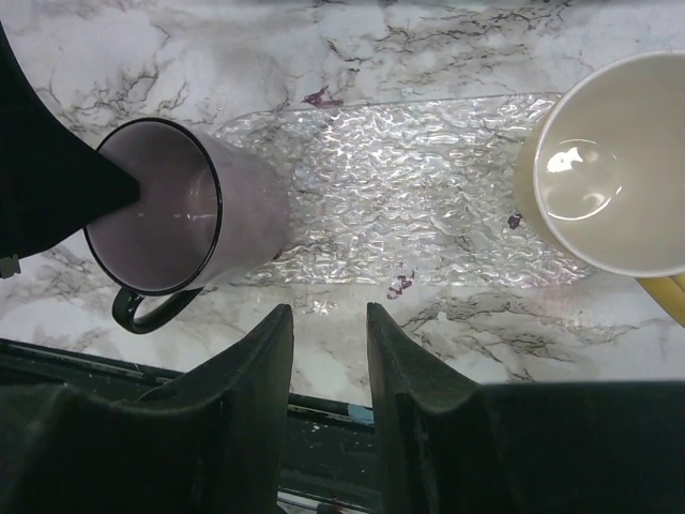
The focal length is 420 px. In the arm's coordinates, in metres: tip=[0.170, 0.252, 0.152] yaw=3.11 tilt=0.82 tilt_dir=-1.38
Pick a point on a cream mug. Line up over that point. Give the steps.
Cream mug: pixel (600, 170)
Going straight down, the gripper lands at: (386, 273)
Error right in the picture ≈ 0.130 m
Error up in the picture ≈ 0.062 m
Picture right, in the arm's axes = (cos(yaw), sin(yaw)) = (cos(3.11), sin(3.11)) = (-1.000, 0.032)
Picture up, in the arm's axes = (-sin(yaw), cos(yaw)) = (-0.032, -1.000)
Move = error right * picture right + error up * picture up = 0.130 * (-1.000, 0.032) + 0.062 * (-0.032, -1.000) = (-0.132, -0.058) m
New position = tip + move = (0.170, 0.252) + (-0.132, -0.058) = (0.038, 0.194) m
Distance to move = sqrt((-0.132)^2 + (-0.058)^2) = 0.144 m
Lined up already (within 0.02 m)? 0.144 >= 0.02, so no
